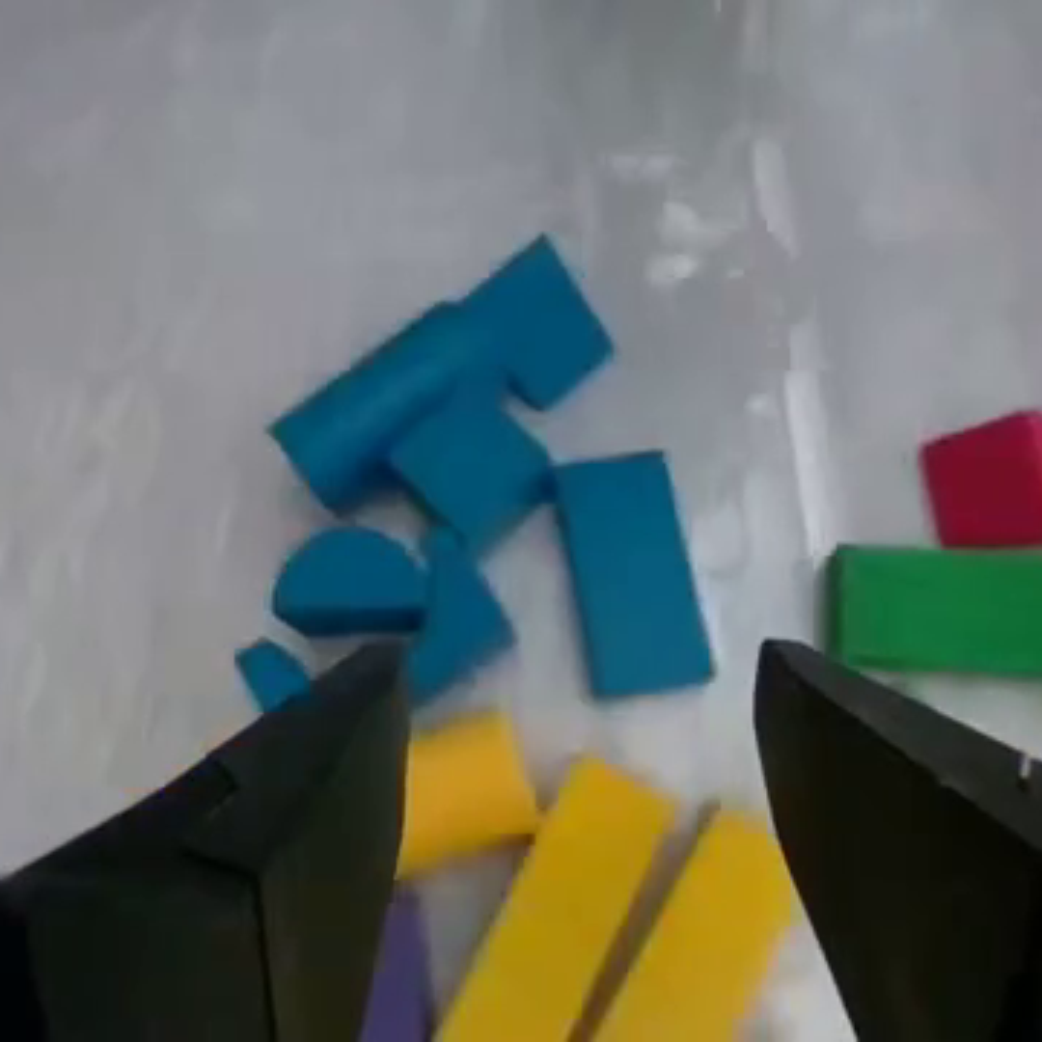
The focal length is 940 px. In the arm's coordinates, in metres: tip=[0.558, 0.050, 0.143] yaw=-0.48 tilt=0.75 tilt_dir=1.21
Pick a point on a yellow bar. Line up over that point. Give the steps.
Yellow bar: at (574, 866)
Where the gripper would land: (587, 788)
Offset right in the image ≈ -0.004 m
Offset up in the image ≈ -0.017 m
Image right, in the arm's axes = (cos(yaw), sin(yaw)) = (cos(-0.48), sin(-0.48)) = (0.887, -0.462)
Image up, in the arm's axes = (-sin(yaw), cos(yaw)) = (0.462, 0.887)
Move = offset right × image right + offset up × image up = -0.004 × (0.887, -0.462) + (-0.017) × (0.462, 0.887) = (-0.011, -0.013) m
Target = tip + move = (0.558, 0.050) + (-0.011, -0.013) = (0.547, 0.037) m
Distance to move = √((-0.011)² + (-0.013)²) = 0.017 m
Lined up before the move (within 0.02 m)? 0.017 < 0.02, so yes
